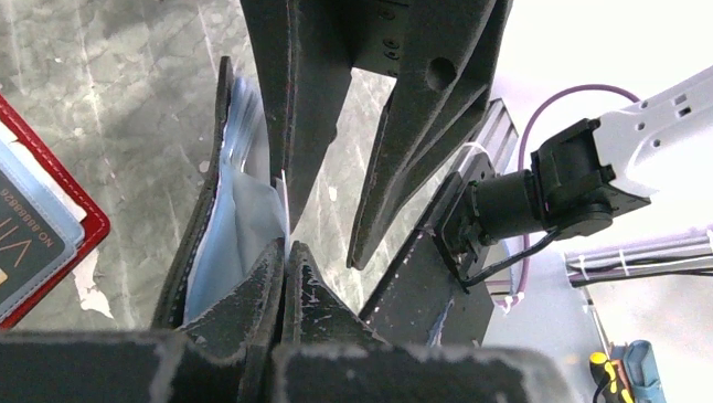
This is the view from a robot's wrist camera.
how far away is the surface at 518,161 from the camera in this shot
(A) 72.3 centimetres
(B) 38.1 centimetres
(A) 72.3 centimetres
Give me the depth of the surface at 655,209.
(A) 50.0 centimetres
(B) 73.9 centimetres
(C) 33.8 centimetres
(D) 109.4 centimetres
(B) 73.9 centimetres
Let me know the depth of the surface at 570,197.
(A) 24.5 centimetres
(B) 41.5 centimetres
(B) 41.5 centimetres
I'd like the distance from the camera to the surface at 426,316.
(A) 38.4 centimetres
(B) 23.4 centimetres
(C) 63.0 centimetres
(A) 38.4 centimetres
Would you say the surface at 405,341 lies more than 70 centimetres from where the camera is?
(A) No
(B) Yes
(A) No
distance camera the surface at 130,327
(A) 26.9 centimetres
(B) 38.4 centimetres
(C) 18.8 centimetres
(D) 54.7 centimetres
(C) 18.8 centimetres
Find the depth of the surface at 51,60.
(A) 26.7 centimetres
(B) 18.8 centimetres
(B) 18.8 centimetres
